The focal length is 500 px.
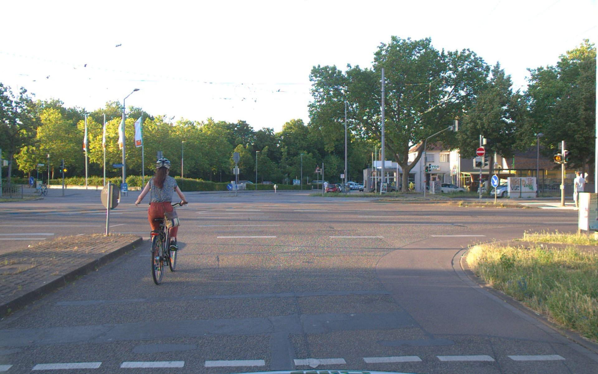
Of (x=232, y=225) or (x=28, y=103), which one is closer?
(x=232, y=225)

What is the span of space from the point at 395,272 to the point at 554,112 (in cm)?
5071

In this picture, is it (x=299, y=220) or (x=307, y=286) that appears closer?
(x=307, y=286)

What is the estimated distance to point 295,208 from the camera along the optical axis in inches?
900

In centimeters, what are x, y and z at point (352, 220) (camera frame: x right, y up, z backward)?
(174, -124, -1804)

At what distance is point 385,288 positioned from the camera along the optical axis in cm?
736

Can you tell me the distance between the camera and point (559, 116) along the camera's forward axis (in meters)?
50.1

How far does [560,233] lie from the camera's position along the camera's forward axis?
14781 millimetres

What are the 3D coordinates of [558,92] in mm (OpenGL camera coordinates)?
(27851, 9551, -55091)

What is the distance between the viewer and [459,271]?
28.6 ft

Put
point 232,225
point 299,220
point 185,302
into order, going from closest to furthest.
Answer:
point 185,302 < point 232,225 < point 299,220

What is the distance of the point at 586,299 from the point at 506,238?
7934 mm

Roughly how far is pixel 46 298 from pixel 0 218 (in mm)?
13070

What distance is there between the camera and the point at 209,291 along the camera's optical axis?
6823 millimetres

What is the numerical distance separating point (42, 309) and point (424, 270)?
5995mm

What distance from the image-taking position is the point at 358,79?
181ft

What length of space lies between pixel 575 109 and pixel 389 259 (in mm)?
48111

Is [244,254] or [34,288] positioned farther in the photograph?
[244,254]

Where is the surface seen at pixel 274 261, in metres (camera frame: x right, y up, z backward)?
(-0.55, -1.39, -9.53)

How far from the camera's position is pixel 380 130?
200 ft

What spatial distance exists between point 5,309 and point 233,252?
537cm

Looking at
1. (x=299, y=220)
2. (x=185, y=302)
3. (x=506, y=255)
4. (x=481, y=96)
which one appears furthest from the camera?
(x=481, y=96)

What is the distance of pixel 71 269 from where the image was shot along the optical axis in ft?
25.1
